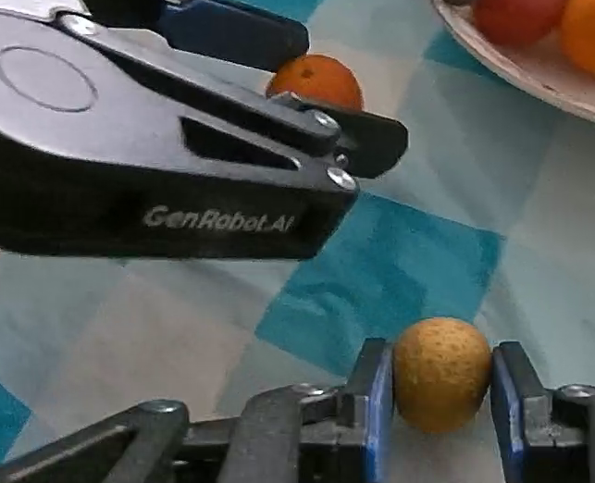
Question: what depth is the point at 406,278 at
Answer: Maybe 7.4 in.

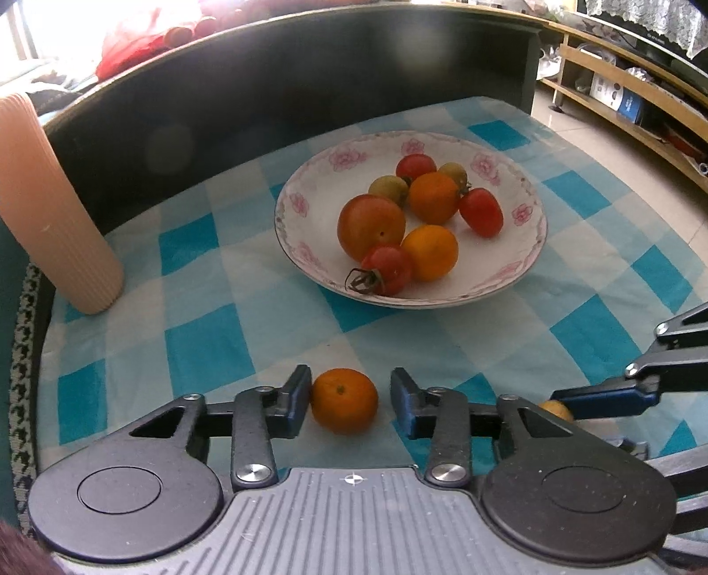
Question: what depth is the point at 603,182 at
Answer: Maybe 9.7 in.

